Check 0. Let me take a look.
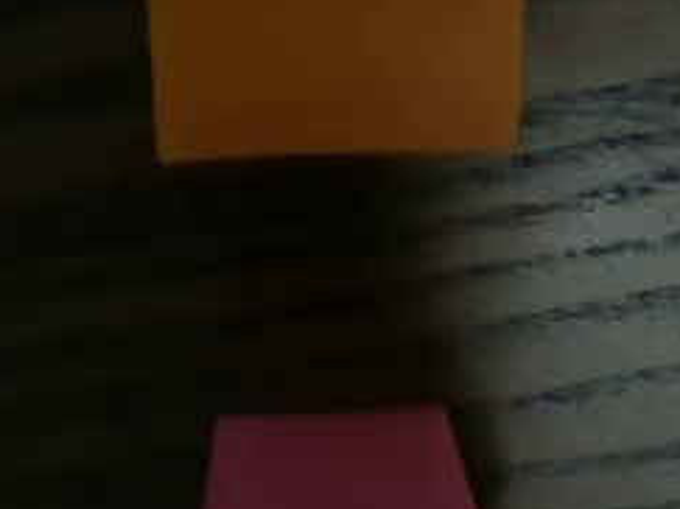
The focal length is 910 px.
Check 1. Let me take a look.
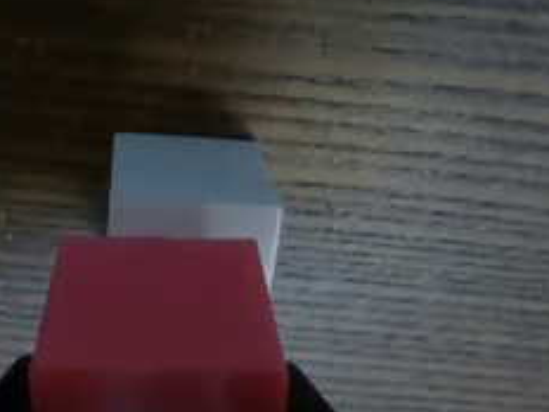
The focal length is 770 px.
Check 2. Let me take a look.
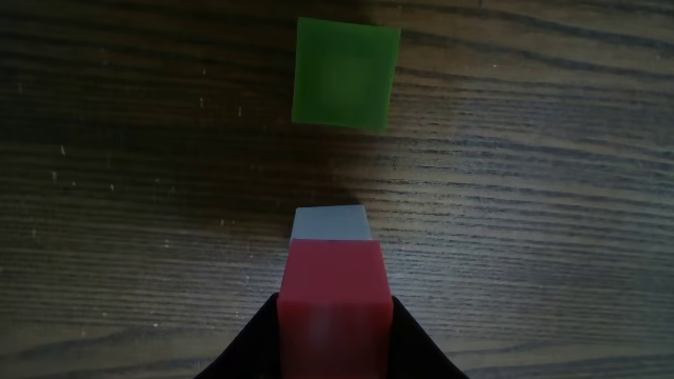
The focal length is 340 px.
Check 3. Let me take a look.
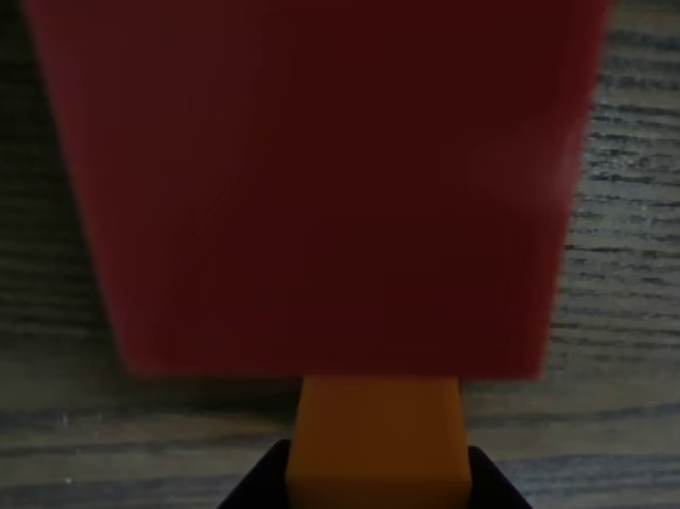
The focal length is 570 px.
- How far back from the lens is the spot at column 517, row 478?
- Along the camera's viewing axis, the spot at column 517, row 478 is 10.9 centimetres out.
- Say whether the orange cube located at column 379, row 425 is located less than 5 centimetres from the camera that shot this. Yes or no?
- No
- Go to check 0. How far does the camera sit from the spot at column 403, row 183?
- From where the picture was taken, the spot at column 403, row 183 is about 9.2 centimetres away.
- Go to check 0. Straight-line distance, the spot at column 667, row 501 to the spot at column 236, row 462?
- The direct distance between the spot at column 667, row 501 and the spot at column 236, row 462 works out to 5.1 centimetres.
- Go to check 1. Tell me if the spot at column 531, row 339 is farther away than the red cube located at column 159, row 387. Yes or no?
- Yes
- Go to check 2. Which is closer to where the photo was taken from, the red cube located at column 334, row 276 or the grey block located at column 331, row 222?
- In the comparison between the red cube located at column 334, row 276 and the grey block located at column 331, row 222, the closer to the camera is the red cube.
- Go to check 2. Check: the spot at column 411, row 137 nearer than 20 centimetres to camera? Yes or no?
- Yes
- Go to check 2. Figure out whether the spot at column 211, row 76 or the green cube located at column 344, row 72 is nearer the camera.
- Of the green cube located at column 344, row 72 and the spot at column 211, row 76, the lower depth value goes to the green cube located at column 344, row 72.
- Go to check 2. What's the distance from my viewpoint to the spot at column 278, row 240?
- The depth at the spot at column 278, row 240 is 13.4 centimetres.
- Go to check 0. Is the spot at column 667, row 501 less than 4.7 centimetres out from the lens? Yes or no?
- No
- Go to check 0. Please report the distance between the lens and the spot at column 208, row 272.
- The depth at the spot at column 208, row 272 is 9.4 centimetres.
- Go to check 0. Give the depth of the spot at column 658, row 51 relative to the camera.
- Relative to the camera, the spot at column 658, row 51 sits at a depth of 9.0 centimetres.
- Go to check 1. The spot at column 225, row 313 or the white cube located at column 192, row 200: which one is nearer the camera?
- Looking at the spot at column 225, row 313 and the white cube located at column 192, row 200, what sits nearer the lens is the spot at column 225, row 313.
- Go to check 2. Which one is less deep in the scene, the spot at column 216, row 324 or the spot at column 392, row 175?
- Of the spot at column 216, row 324 and the spot at column 392, row 175, nearest the camera position is the spot at column 392, row 175.
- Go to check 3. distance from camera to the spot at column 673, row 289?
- Along the camera's viewing axis, the spot at column 673, row 289 is 8.7 centimetres out.
